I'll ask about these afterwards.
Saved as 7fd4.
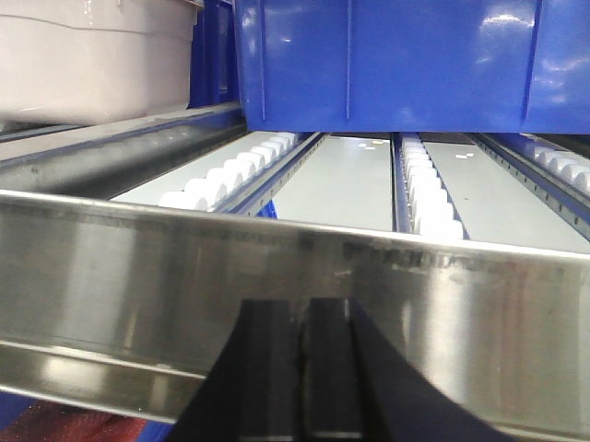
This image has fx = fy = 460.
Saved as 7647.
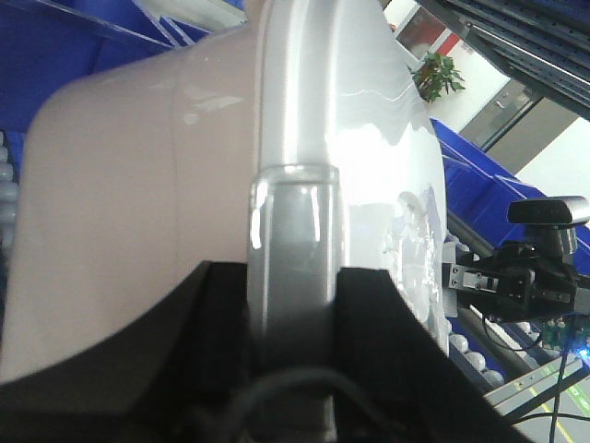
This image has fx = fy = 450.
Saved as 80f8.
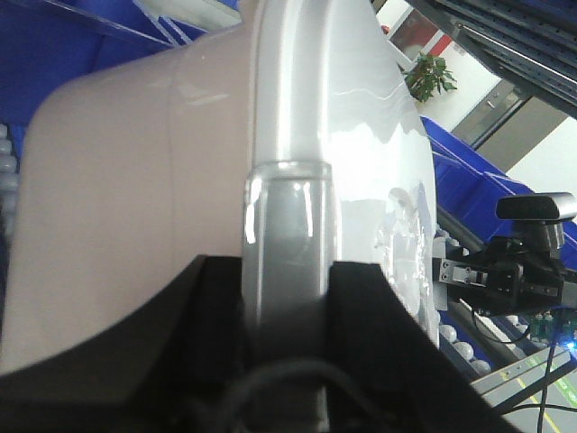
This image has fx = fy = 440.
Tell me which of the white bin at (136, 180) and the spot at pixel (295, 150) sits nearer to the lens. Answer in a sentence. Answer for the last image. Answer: Of the white bin at (136, 180) and the spot at pixel (295, 150), the one in front from the camera's view is the spot at pixel (295, 150).
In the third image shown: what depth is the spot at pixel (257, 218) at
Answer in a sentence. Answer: The photo places the spot at pixel (257, 218) at a depth of 100 mm.
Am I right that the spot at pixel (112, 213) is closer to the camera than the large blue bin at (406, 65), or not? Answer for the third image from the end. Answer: yes
